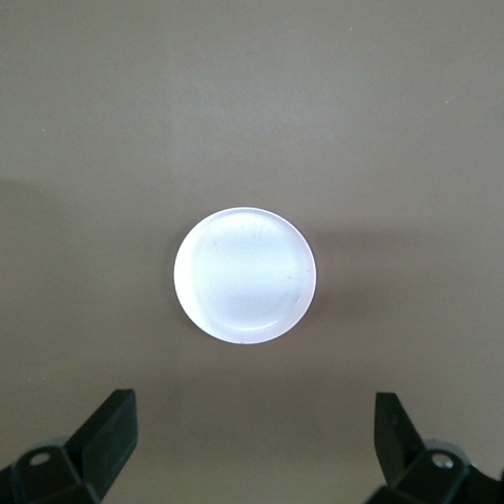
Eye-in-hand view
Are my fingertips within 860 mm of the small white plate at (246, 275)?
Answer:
yep
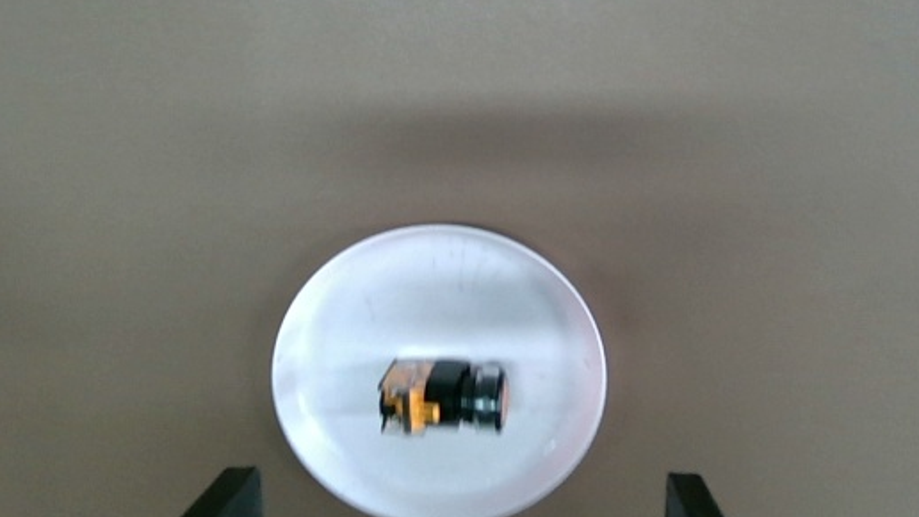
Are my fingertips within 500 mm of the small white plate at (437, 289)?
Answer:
yep
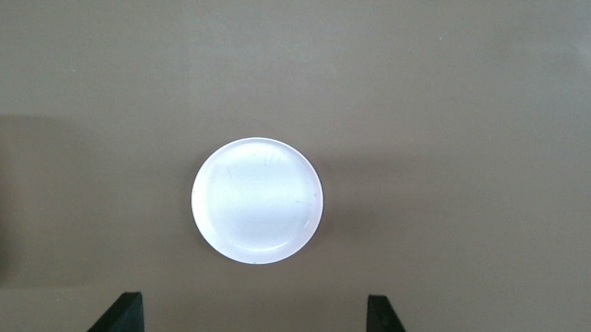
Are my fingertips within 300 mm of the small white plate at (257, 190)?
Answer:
nope
